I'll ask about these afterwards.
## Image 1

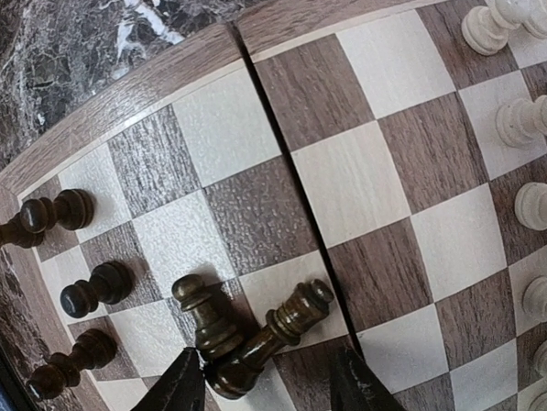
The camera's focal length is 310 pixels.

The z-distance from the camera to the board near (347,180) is 9.1 cm.
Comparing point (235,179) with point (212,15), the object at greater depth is point (212,15).
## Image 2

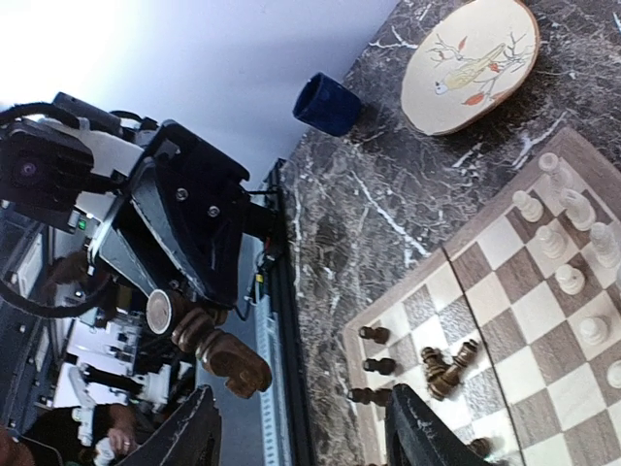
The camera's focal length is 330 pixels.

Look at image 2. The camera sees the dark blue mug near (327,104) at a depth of 50.1 cm.
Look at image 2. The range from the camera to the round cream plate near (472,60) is 30.9 cm.
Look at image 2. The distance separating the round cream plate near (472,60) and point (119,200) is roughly 37.3 cm.
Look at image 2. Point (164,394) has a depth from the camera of 96.9 cm.
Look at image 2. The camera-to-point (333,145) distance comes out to 57.1 cm.
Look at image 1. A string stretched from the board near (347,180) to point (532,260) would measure 7.5 cm.
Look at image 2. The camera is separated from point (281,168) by 76.5 cm.
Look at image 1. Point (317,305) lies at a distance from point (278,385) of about 4.1 cm.
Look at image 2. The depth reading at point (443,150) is 33.0 cm.
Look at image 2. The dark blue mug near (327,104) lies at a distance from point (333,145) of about 8.7 cm.
